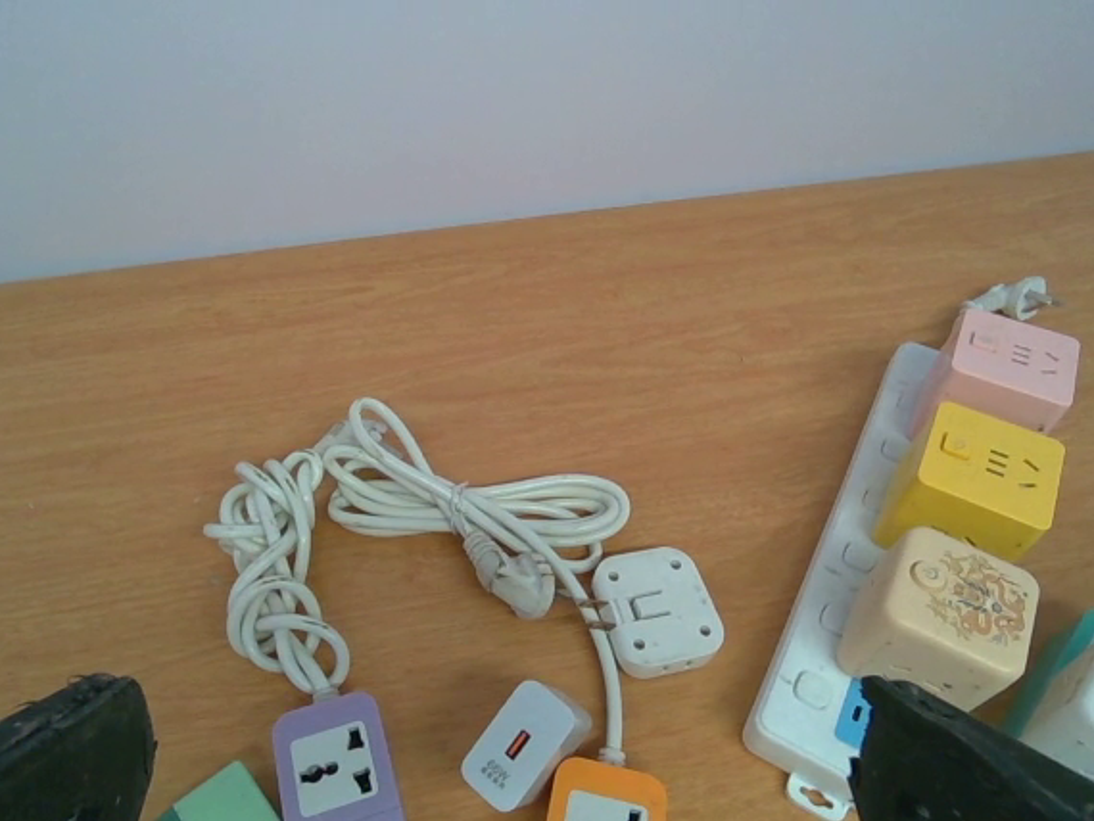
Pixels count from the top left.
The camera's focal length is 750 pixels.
* **breadth of the white charger located at (540, 727) (m):** 0.031
* **the white charger located at (540, 727) span (m):** 0.053
* **viewer distance to the white charger located at (540, 727) (m):** 0.309
